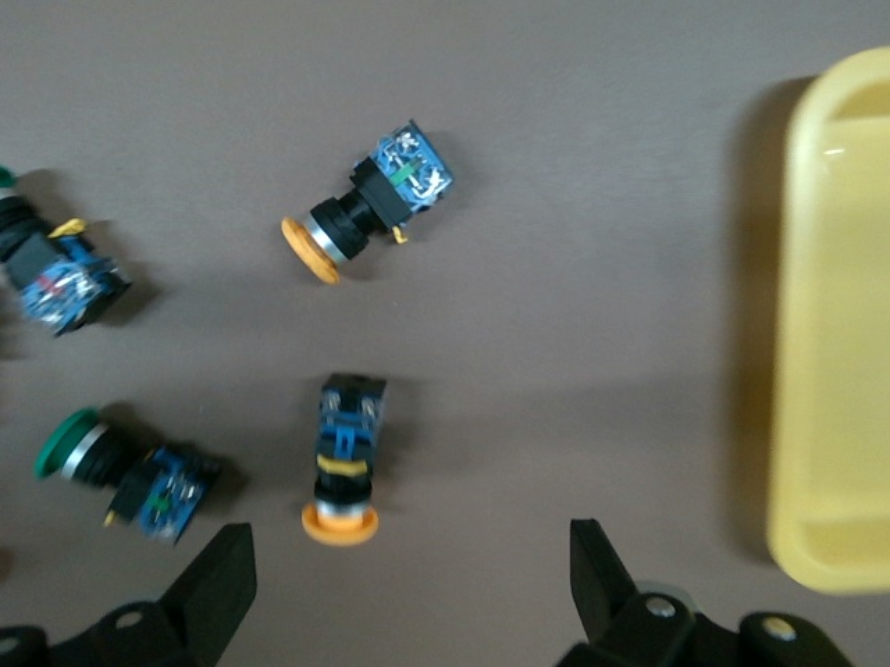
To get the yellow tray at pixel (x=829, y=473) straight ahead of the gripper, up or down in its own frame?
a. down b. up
a
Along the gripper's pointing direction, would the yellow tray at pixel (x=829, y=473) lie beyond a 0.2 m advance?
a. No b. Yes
a
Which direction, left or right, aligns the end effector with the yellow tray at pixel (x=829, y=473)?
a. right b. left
a
